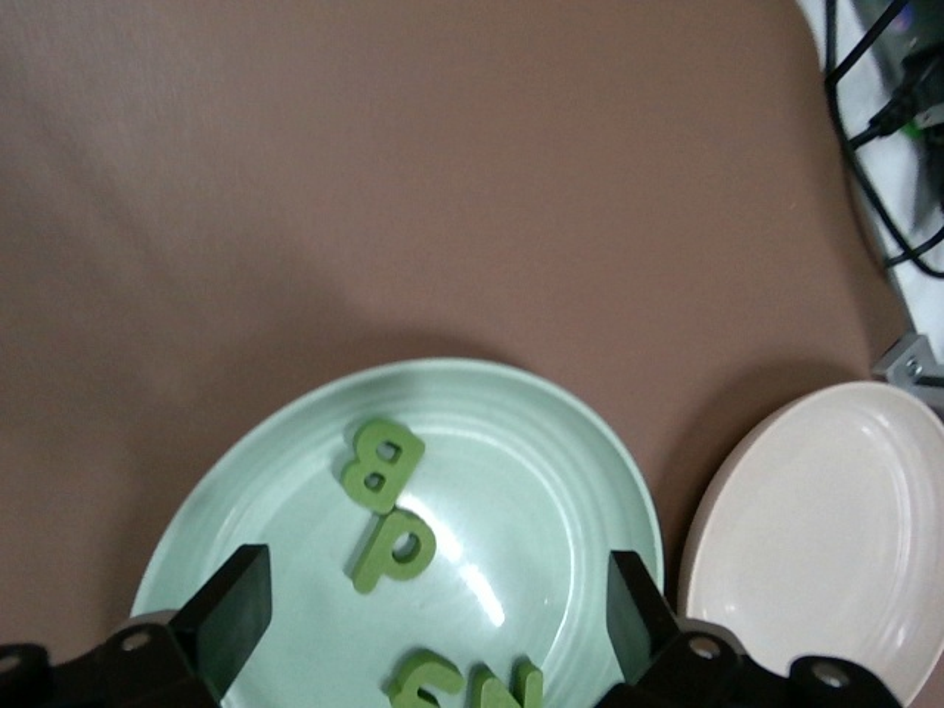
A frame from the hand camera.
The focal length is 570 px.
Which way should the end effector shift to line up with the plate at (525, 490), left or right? right
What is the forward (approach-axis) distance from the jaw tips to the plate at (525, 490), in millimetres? 72
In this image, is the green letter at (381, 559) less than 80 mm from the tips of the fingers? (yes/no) Yes
